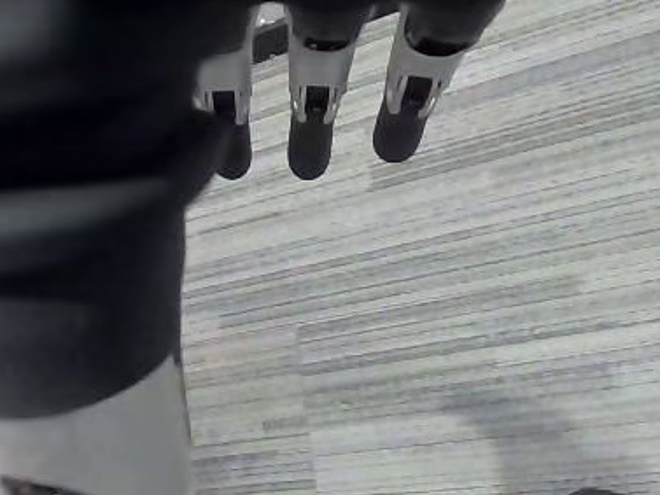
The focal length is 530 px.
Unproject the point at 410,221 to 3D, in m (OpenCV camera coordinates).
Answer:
(0.092, -0.030, 0.647)

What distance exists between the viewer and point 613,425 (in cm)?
52.3

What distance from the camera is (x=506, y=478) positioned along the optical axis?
529 mm

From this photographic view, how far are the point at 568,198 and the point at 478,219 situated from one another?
0.292 ft

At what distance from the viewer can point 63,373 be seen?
0.046 m

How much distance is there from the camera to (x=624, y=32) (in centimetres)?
65.6

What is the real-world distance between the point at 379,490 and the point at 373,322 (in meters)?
0.183

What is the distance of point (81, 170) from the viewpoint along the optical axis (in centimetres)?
4.1

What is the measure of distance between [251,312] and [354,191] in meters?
0.200

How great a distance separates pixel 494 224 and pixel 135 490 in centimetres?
59.8

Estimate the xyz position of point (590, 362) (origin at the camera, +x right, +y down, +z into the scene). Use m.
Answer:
(0.251, 0.114, 0.547)

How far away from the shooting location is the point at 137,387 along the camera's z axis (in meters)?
0.051

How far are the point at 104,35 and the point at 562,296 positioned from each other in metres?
0.595

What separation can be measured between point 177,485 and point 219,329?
627mm

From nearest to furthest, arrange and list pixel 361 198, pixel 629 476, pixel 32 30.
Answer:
pixel 32 30
pixel 629 476
pixel 361 198

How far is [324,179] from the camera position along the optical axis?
70.3 cm

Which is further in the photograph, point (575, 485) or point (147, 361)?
point (575, 485)

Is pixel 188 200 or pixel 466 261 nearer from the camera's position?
pixel 188 200

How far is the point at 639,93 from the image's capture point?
0.626 meters

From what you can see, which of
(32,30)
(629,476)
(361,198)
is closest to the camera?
(32,30)

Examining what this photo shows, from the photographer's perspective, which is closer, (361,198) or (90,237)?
(90,237)

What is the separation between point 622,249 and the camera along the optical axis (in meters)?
0.576

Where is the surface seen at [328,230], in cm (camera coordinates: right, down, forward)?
(-0.5, -2.2, 67.4)
